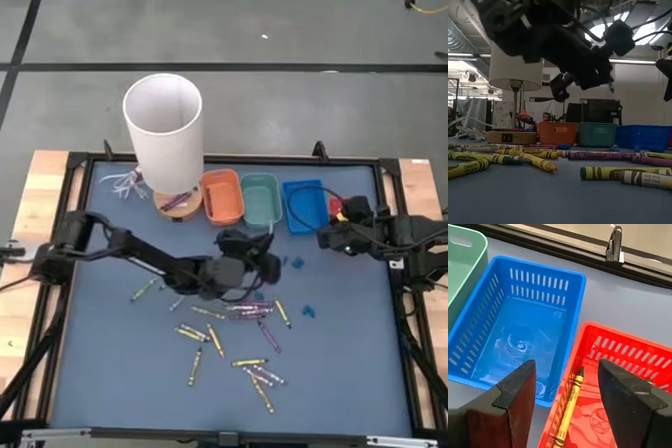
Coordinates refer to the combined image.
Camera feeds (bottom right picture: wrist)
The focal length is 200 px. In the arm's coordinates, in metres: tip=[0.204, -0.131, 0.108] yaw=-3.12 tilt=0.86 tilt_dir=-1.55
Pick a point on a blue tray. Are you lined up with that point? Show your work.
Blue tray: pixel (517, 330)
Going straight down, the gripper lands at: (563, 395)
Error right in the image ≈ -0.053 m
Error up in the image ≈ 0.091 m
Image right, in the arm's axes = (cos(yaw), sin(yaw)) = (cos(-3.12), sin(-3.12)) = (-1.000, -0.022)
Image up, in the arm's axes = (-sin(yaw), cos(yaw)) = (0.022, -1.000)
Move = error right × image right + error up × image up = -0.053 × (-1.000, -0.022) + 0.091 × (0.022, -1.000) = (0.055, -0.090) m
Goal = tip + move = (0.204, -0.131) + (0.055, -0.090) = (0.259, -0.221) m
Distance to move = √(0.055² + (-0.090)²) = 0.105 m
Lined up (within 0.02 m)? 0.105 ≥ 0.02, so no
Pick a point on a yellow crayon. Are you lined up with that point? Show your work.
Yellow crayon: pixel (569, 407)
Going straight down, the gripper lands at: (563, 395)
Error right in the image ≈ 0.008 m
Error up in the image ≈ -0.002 m
Image right, in the arm's axes = (cos(yaw), sin(yaw)) = (cos(-3.12), sin(-3.12)) = (-1.000, -0.022)
Image up, in the arm's axes = (-sin(yaw), cos(yaw)) = (0.022, -1.000)
Move = error right × image right + error up × image up = 0.008 × (-1.000, -0.022) + (-0.002) × (0.022, -1.000) = (-0.008, 0.002) m
Goal = tip + move = (0.204, -0.131) + (-0.008, 0.002) = (0.196, -0.129) m
Distance to move = √((-0.008)² + 0.002²) = 0.008 m
Lined up (within 0.02 m)? 0.008 < 0.02, so yes
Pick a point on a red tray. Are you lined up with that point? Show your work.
Red tray: pixel (590, 416)
Going straight down, the gripper lands at: (563, 395)
Error right in the image ≈ 0.032 m
Error up in the image ≈ -0.009 m
Image right, in the arm's axes = (cos(yaw), sin(yaw)) = (cos(-3.12), sin(-3.12)) = (-1.000, -0.022)
Image up, in the arm's axes = (-sin(yaw), cos(yaw)) = (0.022, -1.000)
Move = error right × image right + error up × image up = 0.032 × (-1.000, -0.022) + (-0.009) × (0.022, -1.000) = (-0.032, 0.008) m
Goal = tip + move = (0.204, -0.131) + (-0.032, 0.008) = (0.172, -0.123) m
Distance to move = √((-0.032)² + 0.008²) = 0.033 m
Lined up (within 0.02 m)? 0.033 ≥ 0.02, so no
